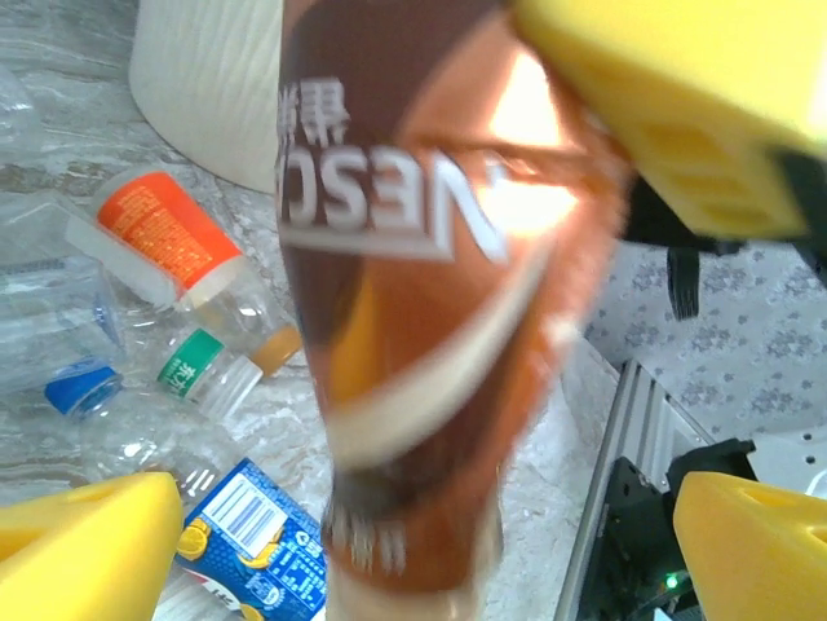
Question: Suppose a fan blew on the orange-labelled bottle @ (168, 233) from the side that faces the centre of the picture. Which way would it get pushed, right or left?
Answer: left

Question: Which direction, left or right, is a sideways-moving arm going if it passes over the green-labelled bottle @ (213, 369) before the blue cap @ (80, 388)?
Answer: left

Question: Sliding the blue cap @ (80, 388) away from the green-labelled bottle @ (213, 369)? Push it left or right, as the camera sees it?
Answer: left

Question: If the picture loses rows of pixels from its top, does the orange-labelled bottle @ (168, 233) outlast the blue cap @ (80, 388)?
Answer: no

